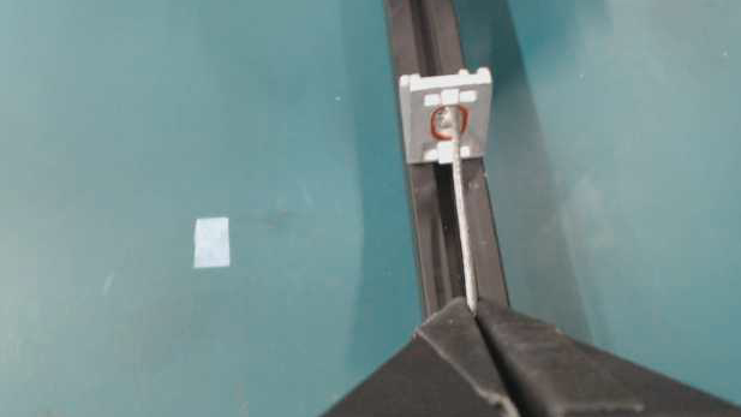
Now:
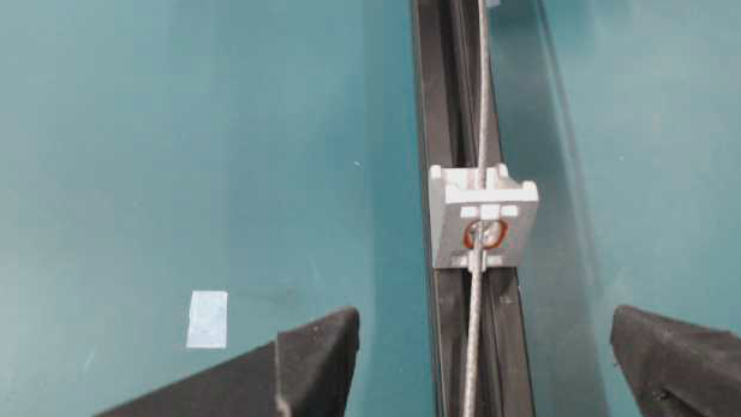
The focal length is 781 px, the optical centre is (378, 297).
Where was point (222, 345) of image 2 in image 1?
[227, 264]
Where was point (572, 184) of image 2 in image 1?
[536, 99]
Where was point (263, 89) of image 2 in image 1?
[246, 41]
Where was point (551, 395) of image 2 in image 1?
[528, 282]
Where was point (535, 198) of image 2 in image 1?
[488, 81]
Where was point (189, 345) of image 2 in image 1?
[196, 265]
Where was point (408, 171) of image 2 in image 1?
[386, 102]
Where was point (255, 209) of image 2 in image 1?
[247, 145]
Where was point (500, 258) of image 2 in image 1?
[467, 149]
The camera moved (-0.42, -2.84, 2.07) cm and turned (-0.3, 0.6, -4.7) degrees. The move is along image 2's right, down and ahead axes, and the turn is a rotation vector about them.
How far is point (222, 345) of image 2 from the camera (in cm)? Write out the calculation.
Same point in image 1: (227, 264)
Lens distortion: small
With the camera's turn undone = (227, 264) rotated by (0.3, -0.6, 4.7) degrees = (222, 247)
Shift in y = 247 - 345 = -98 px
Pixels from centre = 247 - 297 = -50 px
Depth = (focal length * move down - pixels from centre * move ahead) / shift = (781 * (-2.84) - (-50) * 2.07) / (-98) = (-2218.04 - (-103.5)) / (-98) = -2114.54 / (-98) = 21.6 cm
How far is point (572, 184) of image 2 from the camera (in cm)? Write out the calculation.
Same point in image 1: (536, 99)
Lens distortion: small
With the camera's turn undone = (536, 99) rotated by (0.3, -0.6, 4.7) degrees = (544, 108)
Shift in y = 108 - 184 = -76 px
Pixels from centre = 108 - 297 = -189 px
Depth = (focal length * move down - pixels from centre * move ahead) / shift = (781 * (-2.84) - (-189) * 2.07) / (-76) = (-2218.04 - (-391.23)) / (-76) = -1826.81 / (-76) = 24.0 cm
